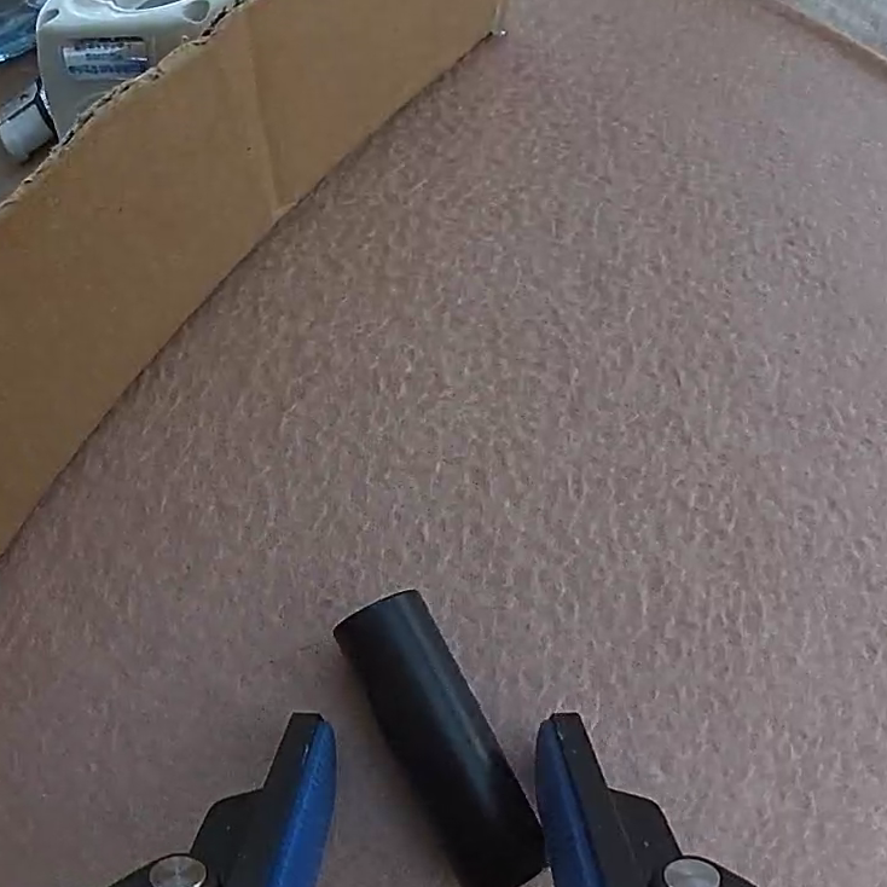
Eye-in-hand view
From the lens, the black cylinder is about five inches away.
